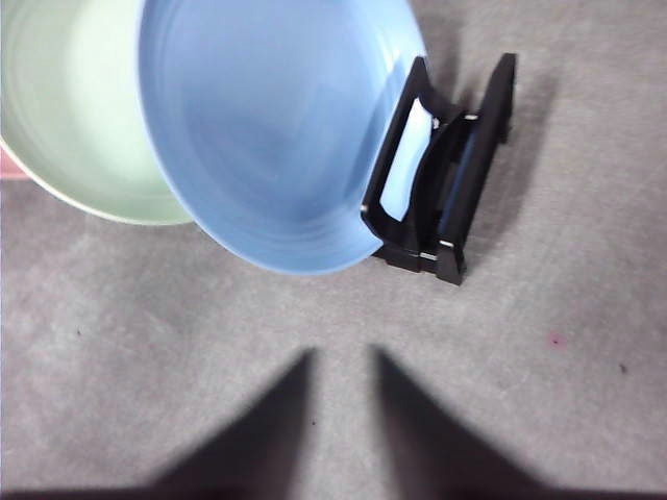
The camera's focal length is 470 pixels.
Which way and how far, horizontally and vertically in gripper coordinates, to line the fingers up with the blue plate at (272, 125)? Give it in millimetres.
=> It's 42 millimetres to the left and 39 millimetres up in the gripper's frame.
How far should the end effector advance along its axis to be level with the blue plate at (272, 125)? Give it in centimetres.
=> About 18.3 centimetres, forward only.
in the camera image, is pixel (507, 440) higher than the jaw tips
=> No.
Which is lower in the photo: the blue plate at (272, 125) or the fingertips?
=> The fingertips are lower in the photo.
